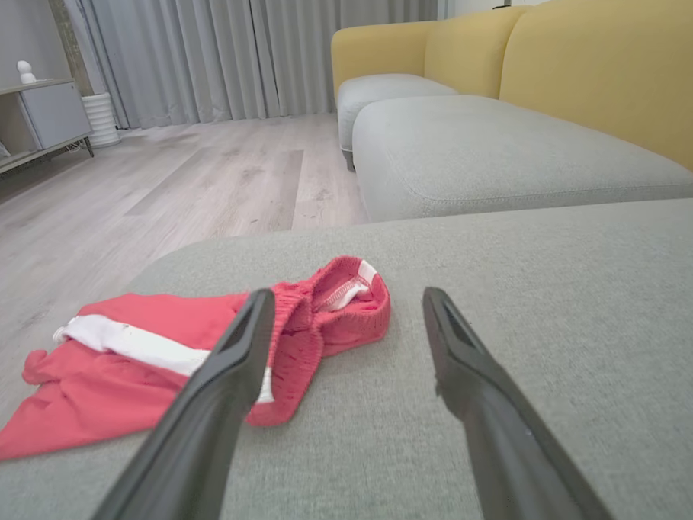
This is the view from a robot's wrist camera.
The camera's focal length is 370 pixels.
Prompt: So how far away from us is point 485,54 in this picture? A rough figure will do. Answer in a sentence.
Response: It's about 1.6 m away.

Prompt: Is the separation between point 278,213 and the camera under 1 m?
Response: no

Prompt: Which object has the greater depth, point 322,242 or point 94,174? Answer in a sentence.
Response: Point 94,174 sits farther back.

